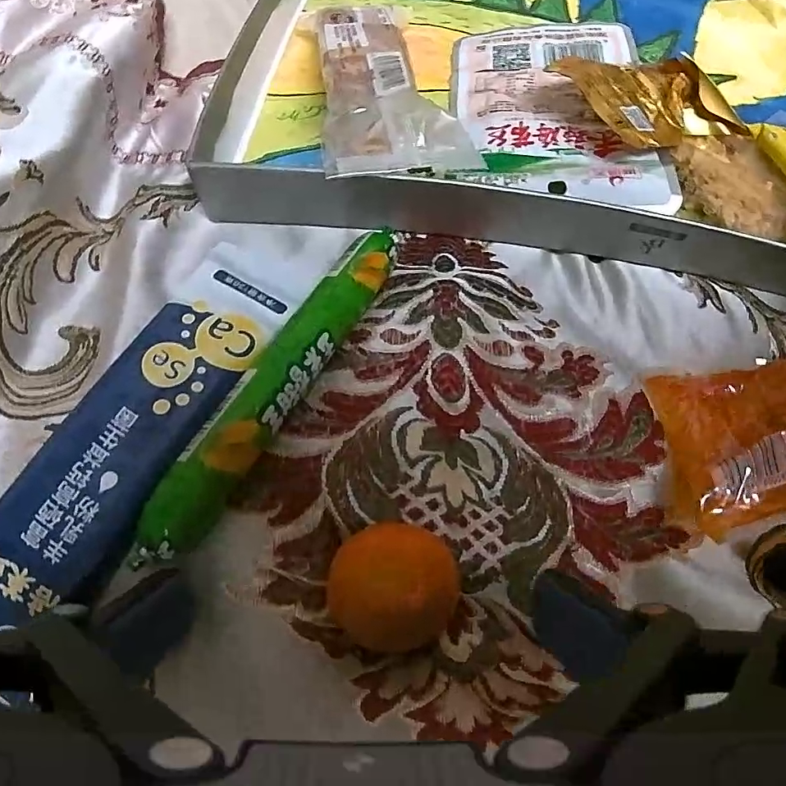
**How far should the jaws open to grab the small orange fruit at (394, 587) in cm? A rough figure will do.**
3

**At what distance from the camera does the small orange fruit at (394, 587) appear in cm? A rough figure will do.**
14

